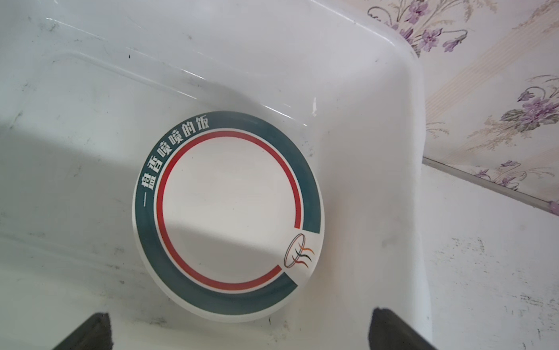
Quick one: depth of the surface at (284, 91)? 33.6 centimetres or so.
Quick one: depth of the teal-banded plate at (227, 215)? 24.7 centimetres or so.
Quick one: depth of the surface at (455, 142)? 46.8 centimetres or so.
Quick one: depth of the surface at (434, 259)? 40.8 centimetres or so.
Quick one: depth of the surface at (126, 339)? 22.5 centimetres or so.
Quick one: depth of the surface at (490, 34)? 32.1 centimetres or so.
